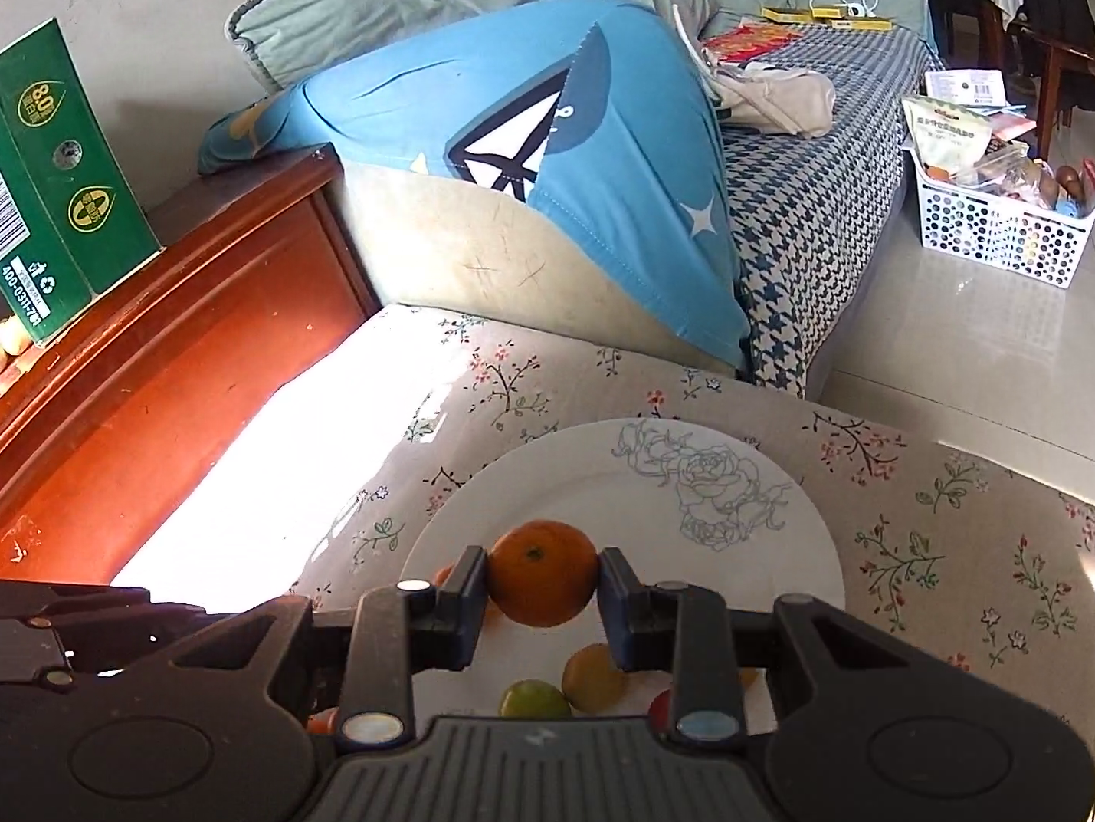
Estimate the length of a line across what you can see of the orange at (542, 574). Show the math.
Physical span ≈ 2.7 cm
Edge pixels: (542, 520), (542, 626)
Span in pixels = 626 - 520 = 106 px
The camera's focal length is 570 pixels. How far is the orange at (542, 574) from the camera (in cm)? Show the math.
Distance = focal length · physical span / span in pixels = 570 · 2.7 / 106 = 14.5 cm
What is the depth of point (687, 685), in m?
0.066
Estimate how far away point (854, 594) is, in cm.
21.6
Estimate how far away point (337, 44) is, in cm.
53.5
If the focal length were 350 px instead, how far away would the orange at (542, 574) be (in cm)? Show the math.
Distance = focal length · physical span / span in pixels = 350 · 2.7 / 106 = 8.9 cm
